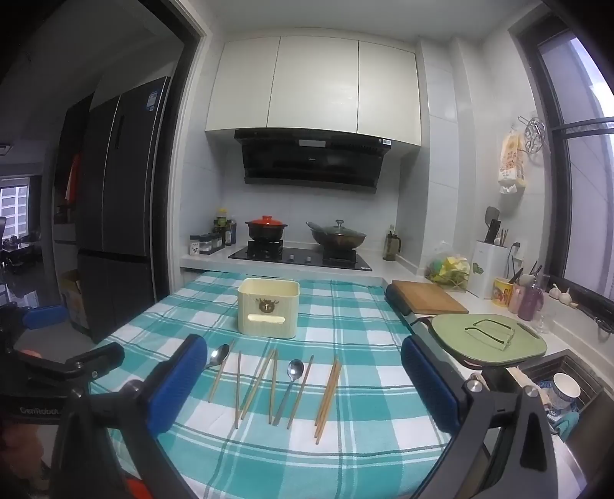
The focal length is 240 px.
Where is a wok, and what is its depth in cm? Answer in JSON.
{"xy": [337, 238], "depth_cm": 122.3}
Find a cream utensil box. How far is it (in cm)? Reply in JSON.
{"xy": [267, 302], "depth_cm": 57.8}
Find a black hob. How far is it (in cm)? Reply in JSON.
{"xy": [256, 251], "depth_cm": 131.9}
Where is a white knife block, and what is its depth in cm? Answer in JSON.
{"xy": [491, 257], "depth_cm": 77.0}
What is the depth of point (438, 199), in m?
1.04
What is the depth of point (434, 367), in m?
0.08
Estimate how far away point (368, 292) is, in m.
1.01
